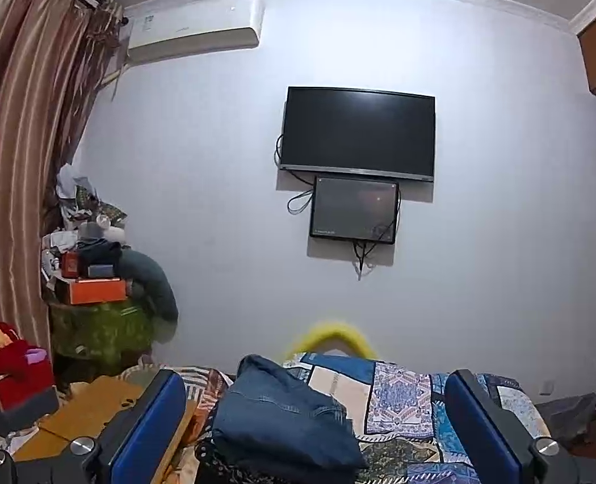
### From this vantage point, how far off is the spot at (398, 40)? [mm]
The camera is 1588 mm from the spot at (398, 40).

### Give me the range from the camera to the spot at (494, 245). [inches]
59.9 in from the camera.

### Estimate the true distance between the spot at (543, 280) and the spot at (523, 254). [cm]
Around 18.8 cm, point to point.

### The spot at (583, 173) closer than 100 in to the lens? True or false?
true

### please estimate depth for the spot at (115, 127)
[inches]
Somewhere near 72.4 in.

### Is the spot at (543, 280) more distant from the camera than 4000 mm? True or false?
false

